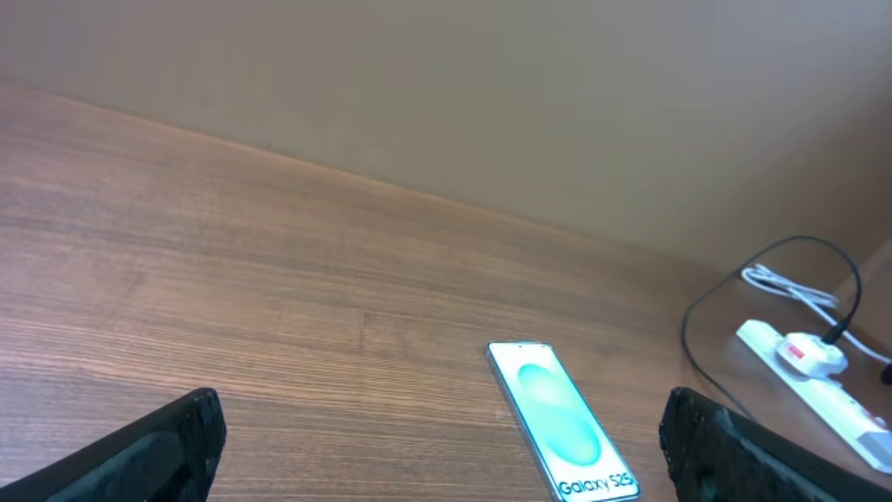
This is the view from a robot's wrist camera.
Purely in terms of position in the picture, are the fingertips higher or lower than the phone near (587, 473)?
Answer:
Higher.
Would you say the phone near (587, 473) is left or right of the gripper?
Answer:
Right.
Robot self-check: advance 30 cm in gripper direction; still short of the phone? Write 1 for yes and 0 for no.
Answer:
0
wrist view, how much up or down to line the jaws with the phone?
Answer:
Down: 20.0 cm.
